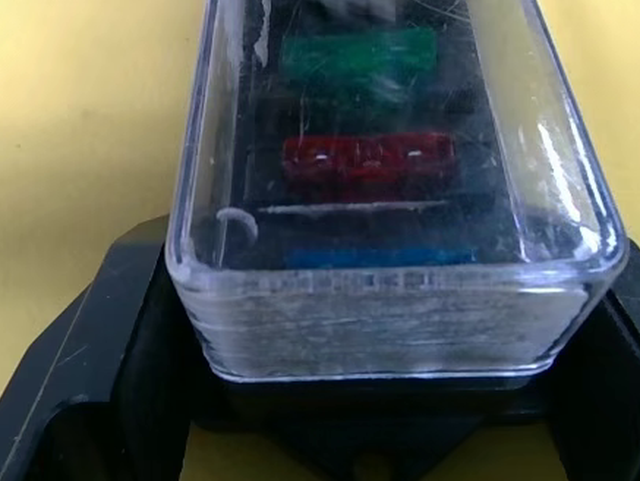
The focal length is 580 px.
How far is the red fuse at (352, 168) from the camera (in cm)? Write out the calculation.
True size: about 1.8 cm
Opposite edges: (284, 171), (456, 164)
Apparent size = sqrt((456 - 284)^2 + (171 - 164)^2) = 172 px
Distance from the camera = focal length * true size / apparent size = 580 * 1.8 / 172 = 6.1 cm
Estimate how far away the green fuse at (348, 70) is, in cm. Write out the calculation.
True size: about 1.9 cm
Opposite edges: (282, 74), (434, 65)
Apparent size = sqrt((434 - 282)^2 + (74 - 65)^2) = 152 px
Distance from the camera = focal length * true size / apparent size = 580 * 1.9 / 152 = 7.2 cm
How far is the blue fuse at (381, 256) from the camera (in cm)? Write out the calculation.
True size: about 1.8 cm
Opposite edges: (286, 259), (476, 255)
Apparent size = sqrt((476 - 286)^2 + (259 - 255)^2) = 190 px
Distance from the camera = focal length * true size / apparent size = 580 * 1.8 / 190 = 5.5 cm
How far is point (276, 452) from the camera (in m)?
0.081
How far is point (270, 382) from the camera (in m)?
0.066
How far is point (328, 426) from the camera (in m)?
0.072
